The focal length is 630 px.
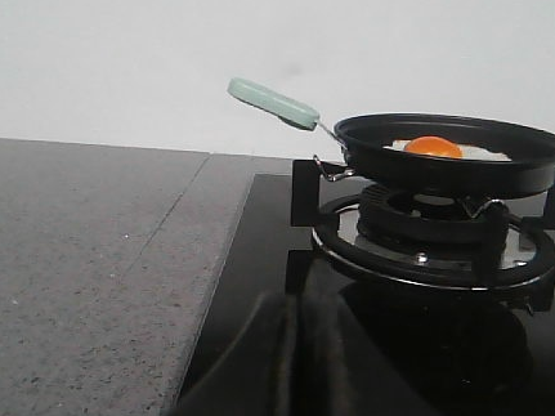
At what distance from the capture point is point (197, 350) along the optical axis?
0.321 metres

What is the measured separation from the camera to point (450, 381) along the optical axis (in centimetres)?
30.1

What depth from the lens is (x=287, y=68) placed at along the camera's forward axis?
2.348 ft

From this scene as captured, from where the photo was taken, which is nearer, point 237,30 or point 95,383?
point 95,383

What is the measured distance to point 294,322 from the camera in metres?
0.112

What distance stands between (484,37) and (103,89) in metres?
0.435

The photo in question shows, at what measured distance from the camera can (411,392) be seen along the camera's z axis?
84 millimetres

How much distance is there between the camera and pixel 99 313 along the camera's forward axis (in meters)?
0.357

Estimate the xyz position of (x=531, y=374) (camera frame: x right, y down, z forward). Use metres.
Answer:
(0.125, 0.082, 0.309)

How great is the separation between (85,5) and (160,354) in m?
0.507

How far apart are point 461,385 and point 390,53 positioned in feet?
1.584

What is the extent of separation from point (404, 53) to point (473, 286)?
384mm

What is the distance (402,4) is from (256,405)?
0.669 meters

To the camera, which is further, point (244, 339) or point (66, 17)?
point (66, 17)

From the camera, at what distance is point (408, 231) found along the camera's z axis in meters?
0.425

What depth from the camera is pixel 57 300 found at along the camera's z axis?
1.216ft

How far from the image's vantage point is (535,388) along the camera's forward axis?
0.977 feet

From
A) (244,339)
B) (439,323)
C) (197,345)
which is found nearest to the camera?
(244,339)

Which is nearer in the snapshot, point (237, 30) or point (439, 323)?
point (439, 323)

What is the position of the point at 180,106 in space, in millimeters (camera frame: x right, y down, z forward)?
(-112, -118, 736)

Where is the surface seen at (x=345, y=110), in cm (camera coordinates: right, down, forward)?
(7.9, -11.4, 72.8)

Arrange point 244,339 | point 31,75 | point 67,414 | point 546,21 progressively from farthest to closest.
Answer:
point 31,75
point 546,21
point 67,414
point 244,339

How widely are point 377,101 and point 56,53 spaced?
36.8 cm
